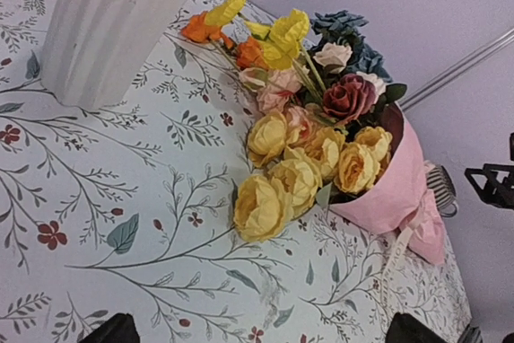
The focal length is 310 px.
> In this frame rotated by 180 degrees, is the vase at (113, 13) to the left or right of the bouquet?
right
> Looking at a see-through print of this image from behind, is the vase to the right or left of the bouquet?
right
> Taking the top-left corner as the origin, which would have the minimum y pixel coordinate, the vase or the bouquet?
the vase
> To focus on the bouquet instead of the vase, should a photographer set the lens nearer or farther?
farther
